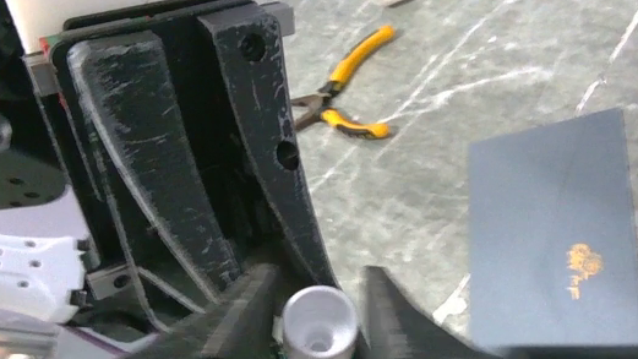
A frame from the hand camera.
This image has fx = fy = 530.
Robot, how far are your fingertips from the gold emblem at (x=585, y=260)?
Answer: about 9.8 in
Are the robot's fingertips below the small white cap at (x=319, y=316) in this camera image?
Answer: no
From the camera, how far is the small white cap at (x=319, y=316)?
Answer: about 5.6 in
